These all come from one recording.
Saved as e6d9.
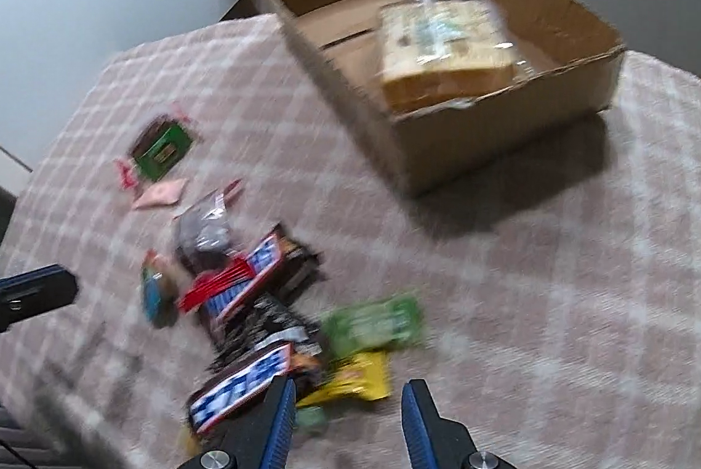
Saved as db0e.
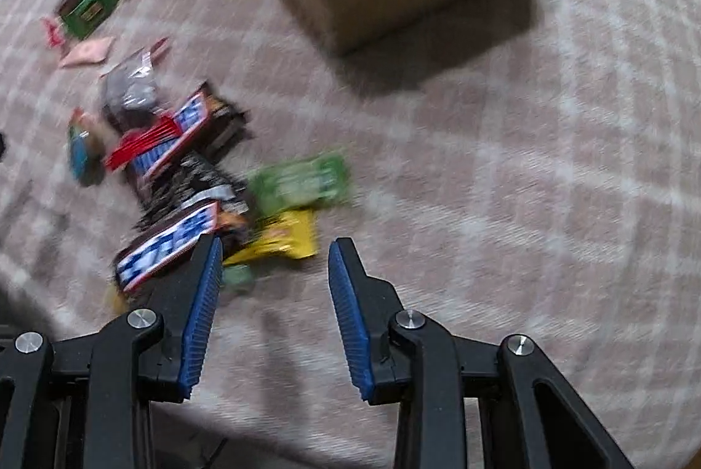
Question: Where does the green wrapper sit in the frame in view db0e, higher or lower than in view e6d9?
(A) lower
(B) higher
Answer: B

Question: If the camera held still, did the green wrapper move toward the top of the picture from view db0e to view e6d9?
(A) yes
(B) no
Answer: B

